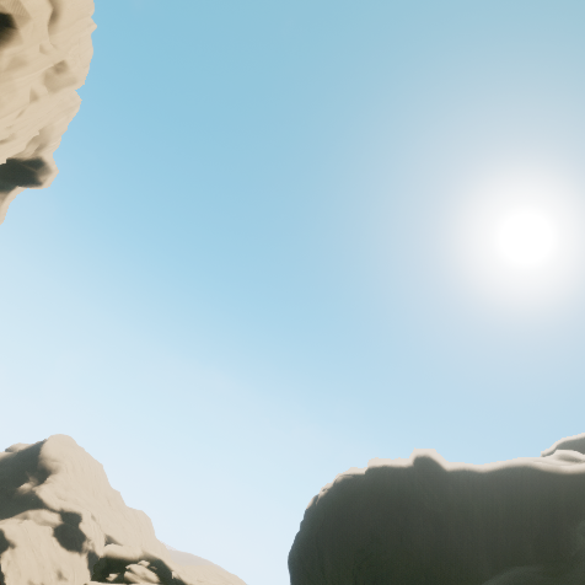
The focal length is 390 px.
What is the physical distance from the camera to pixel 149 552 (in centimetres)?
2192

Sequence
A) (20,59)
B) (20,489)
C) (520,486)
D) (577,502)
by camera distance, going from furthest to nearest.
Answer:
(20,489) → (520,486) → (577,502) → (20,59)

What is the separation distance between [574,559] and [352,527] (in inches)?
602

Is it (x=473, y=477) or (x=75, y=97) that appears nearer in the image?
(x=473, y=477)

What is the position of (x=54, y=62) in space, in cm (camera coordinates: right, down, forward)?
(-1473, -1440, 2377)

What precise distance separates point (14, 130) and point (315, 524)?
3823cm

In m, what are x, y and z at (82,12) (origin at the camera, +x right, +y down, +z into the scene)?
(-13.07, -17.57, 23.74)

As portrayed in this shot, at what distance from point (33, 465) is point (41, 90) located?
75.8m

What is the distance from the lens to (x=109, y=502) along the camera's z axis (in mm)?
82471

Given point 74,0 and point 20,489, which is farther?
point 20,489

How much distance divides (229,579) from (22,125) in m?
33.0

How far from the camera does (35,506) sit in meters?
66.8

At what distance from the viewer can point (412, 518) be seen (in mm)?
29654

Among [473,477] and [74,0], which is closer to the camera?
[74,0]

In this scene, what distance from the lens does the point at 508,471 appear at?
26.5 meters

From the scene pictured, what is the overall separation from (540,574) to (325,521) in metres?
17.1

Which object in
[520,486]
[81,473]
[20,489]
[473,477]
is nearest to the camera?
[520,486]

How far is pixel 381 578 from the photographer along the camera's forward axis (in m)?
27.8

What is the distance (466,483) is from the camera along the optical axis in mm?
28553

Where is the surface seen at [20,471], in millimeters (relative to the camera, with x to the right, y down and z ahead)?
(-49983, 32472, 74929)

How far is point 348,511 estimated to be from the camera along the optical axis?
3278cm

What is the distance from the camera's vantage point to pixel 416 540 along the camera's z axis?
2878 cm

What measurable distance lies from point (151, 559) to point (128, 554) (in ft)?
9.30
